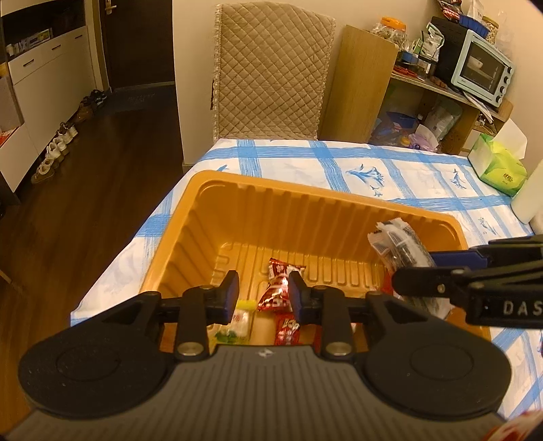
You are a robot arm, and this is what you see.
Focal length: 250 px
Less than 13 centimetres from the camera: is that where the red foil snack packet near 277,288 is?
Nope.

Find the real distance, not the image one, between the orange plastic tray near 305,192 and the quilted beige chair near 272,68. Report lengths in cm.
About 78 centimetres.

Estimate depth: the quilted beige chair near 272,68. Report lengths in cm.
About 80 centimetres.

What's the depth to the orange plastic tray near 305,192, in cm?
About 21 centimetres.

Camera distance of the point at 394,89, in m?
About 1.08 metres.

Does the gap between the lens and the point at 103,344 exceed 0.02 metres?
Yep.

